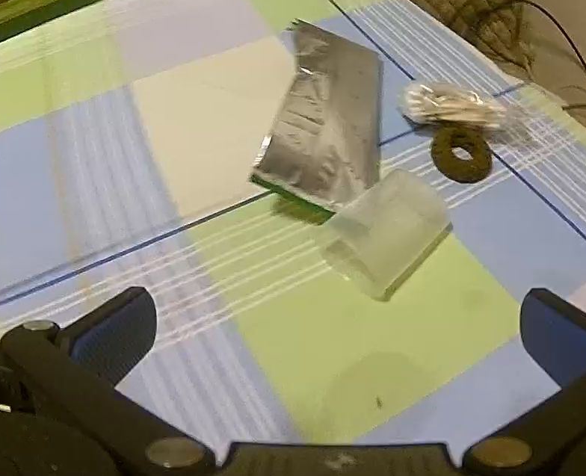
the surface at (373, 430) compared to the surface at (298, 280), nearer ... The surface at (373, 430)
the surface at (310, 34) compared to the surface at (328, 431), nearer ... The surface at (328, 431)
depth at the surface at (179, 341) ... 312 mm
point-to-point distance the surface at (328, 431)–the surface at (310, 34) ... 283 mm
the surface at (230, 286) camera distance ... 333 mm
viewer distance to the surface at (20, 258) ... 349 mm
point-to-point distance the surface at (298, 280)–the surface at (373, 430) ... 103 mm
